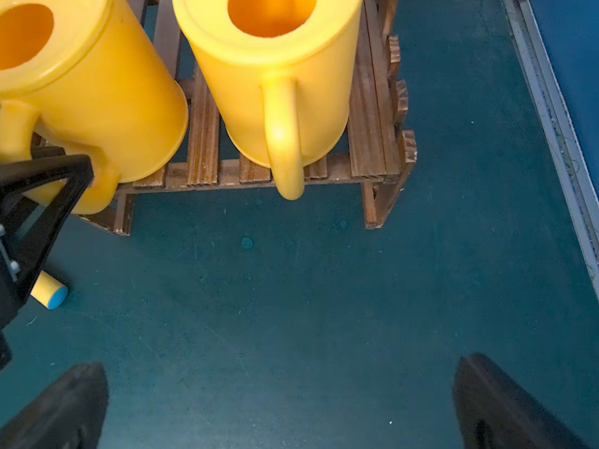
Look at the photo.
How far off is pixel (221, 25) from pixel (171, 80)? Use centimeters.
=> 11.4
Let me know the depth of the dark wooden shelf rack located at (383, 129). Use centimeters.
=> 26.7
